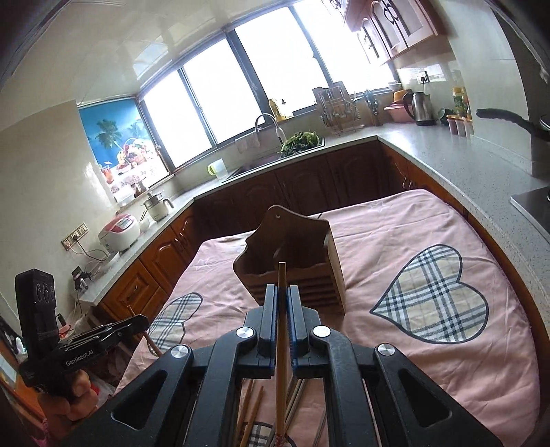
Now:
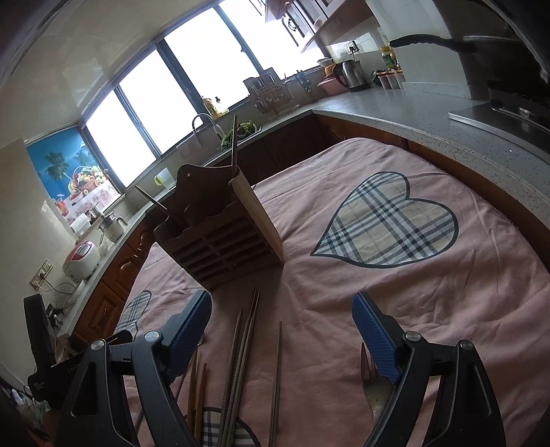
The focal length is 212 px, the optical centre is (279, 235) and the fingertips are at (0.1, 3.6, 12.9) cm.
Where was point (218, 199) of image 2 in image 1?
[301, 247]
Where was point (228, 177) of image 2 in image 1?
[320, 234]
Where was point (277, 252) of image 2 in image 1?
[343, 304]
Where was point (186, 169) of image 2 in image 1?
[275, 210]
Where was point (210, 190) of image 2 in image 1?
[296, 237]
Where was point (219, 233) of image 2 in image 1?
[301, 283]
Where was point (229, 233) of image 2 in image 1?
[310, 284]
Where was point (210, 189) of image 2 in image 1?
[295, 236]
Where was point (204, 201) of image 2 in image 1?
[290, 246]
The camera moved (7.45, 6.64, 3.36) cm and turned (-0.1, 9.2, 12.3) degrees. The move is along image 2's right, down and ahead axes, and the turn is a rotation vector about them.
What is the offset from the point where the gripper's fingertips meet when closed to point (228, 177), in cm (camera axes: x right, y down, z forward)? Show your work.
Same point in image 1: (320, 234)
Lens distortion: small
Corrected for the turn = (320, 234) rotated by (0.1, -9.2, -12.3) degrees = (285, 229)
Disparity in x = 285 − 228 = 57 px
Pixels from centre = 285 − 279 = 6 px
Depth = (focal length × move right − pixels from centre × move ahead) ÷ disparity = (212 × 7.45 − 6 × 3.36) ÷ 57 = (1579.4 − 20.16) ÷ 57 = 1559.24 ÷ 57 = 27.4 cm
Right of the camera ≈ -6.9 cm
Down from the camera ≈ -7.9 cm
From the fingertips = (right, down, depth) − fingertips = (-6.9, -7.9, 27.4) − (0.1, 3.6, 12.9) = (-7.0, -11.5, 14.5) cm
Would the fingertips close on that exact spot? no
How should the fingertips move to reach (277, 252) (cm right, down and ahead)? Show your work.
Same point in image 1: (343, 304)
Lens distortion: too large to triangulate
Estimated depth ≈ 29.6 cm
Right of the camera = (x − centre x) × depth ÷ focal length = (277 − 279) × 29.6 ÷ 212 = -0.3 cm
Down from the camera = (y − centre y) × depth ÷ focal length = (252 − 235) × 29.6 ÷ 212 = 2.4 cm
From the fingertips = (right, down, depth) − fingertips = (-0.3, 2.4, 29.6) − (0.1, 3.6, 12.9) = (-0.4, -1.2, 16.7) cm
Would the fingertips close on that exact spot? no
